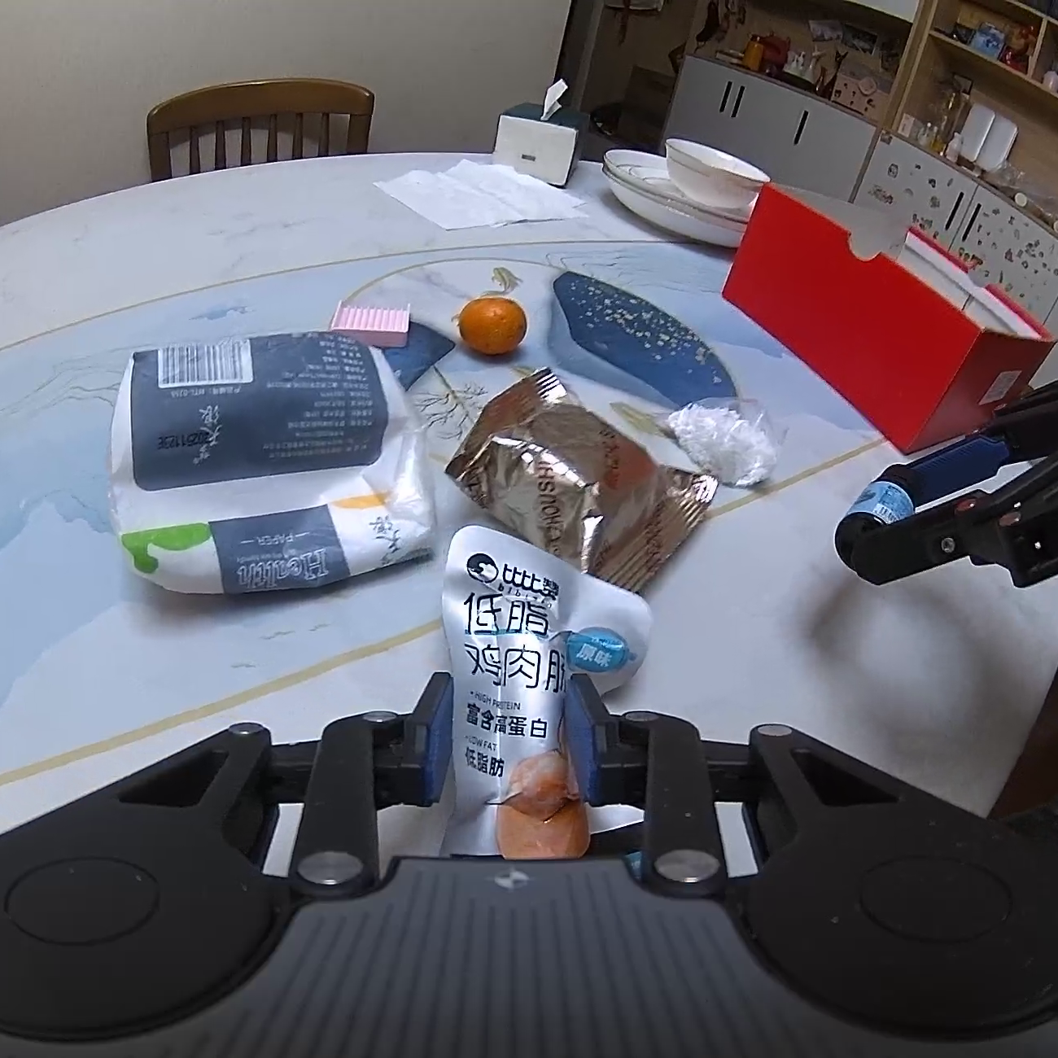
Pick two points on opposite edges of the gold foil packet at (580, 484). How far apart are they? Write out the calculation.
Real size ~ 9.5 cm
Endpoints: (478, 417), (678, 548)
Apparent size = sqrt((678 - 478)**2 + (548 - 417)**2) = 239 px
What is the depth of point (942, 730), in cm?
21.3
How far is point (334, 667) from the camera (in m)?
0.193
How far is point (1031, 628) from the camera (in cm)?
26.8
